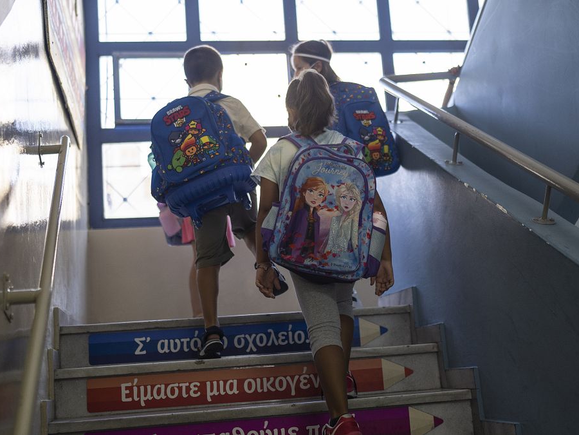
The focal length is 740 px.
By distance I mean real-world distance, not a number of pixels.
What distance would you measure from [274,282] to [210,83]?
1.18 metres

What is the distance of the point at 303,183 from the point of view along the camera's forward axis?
2.55 metres

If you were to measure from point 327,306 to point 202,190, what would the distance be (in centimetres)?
76

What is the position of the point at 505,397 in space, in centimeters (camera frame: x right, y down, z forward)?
(79, 66, 272)

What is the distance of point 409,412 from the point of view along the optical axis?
279 cm

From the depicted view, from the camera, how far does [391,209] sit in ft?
13.5

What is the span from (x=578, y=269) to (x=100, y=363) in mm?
2019

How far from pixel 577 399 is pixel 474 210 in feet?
3.00

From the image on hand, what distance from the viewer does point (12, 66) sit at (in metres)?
2.52

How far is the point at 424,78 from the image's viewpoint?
14.2 ft

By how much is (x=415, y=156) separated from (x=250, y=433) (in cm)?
166

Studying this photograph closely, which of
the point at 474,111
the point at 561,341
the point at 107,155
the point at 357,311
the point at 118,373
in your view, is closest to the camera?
the point at 561,341

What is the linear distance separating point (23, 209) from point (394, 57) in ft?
14.7

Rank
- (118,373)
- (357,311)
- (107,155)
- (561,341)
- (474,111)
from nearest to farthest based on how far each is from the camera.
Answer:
(561,341)
(118,373)
(357,311)
(474,111)
(107,155)

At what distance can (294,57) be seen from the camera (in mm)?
3645

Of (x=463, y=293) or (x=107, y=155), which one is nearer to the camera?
(x=463, y=293)

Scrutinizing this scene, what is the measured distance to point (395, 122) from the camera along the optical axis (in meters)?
4.15

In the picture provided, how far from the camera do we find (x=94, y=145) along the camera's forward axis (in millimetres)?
5837

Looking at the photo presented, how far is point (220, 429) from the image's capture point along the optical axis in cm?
267

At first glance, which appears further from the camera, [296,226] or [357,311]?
[357,311]

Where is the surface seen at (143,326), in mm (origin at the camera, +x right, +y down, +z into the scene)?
(-649, 485, 3314)

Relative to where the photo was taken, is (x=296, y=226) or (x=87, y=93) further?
(x=87, y=93)

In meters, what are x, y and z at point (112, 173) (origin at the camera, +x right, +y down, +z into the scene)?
(-1.38, -0.35, 5.83)
